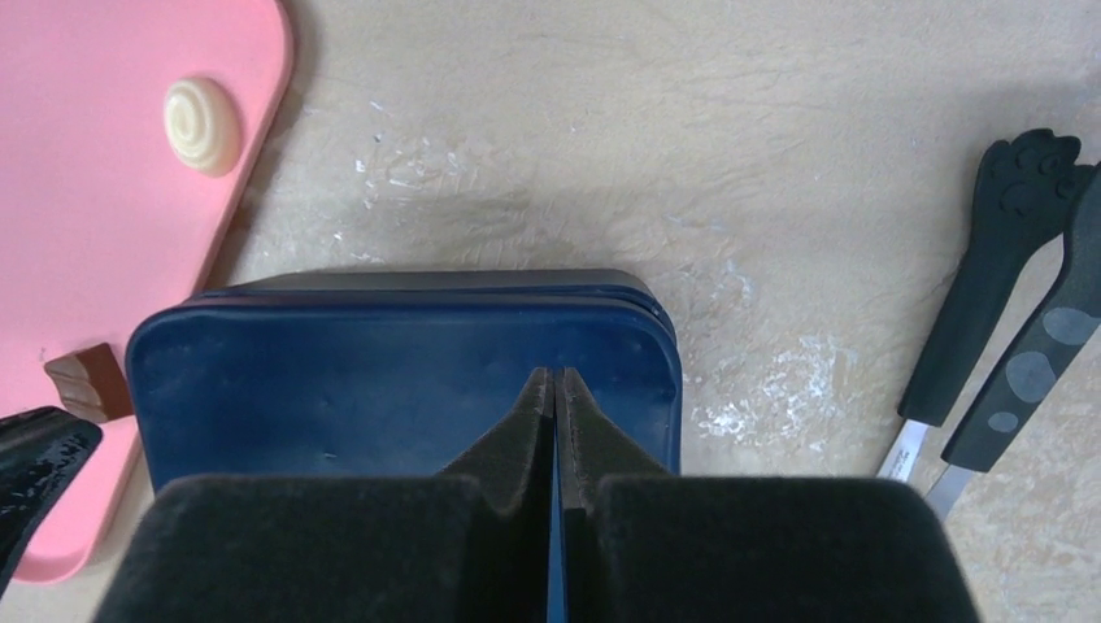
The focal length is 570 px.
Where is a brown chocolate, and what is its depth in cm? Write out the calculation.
Location: (86, 373)
Endpoints: (76, 352), (103, 422)
Size in pixels = sqrt((103 - 76)^2 + (422 - 352)^2) = 75 px
Real size ≈ 3.3 cm
Distance from the camera = focal length * real size / size in pixels = 570 * 3.3 / 75 = 25.1 cm
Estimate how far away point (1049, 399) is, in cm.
24.5
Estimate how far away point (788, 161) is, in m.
0.229
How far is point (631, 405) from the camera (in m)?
0.179
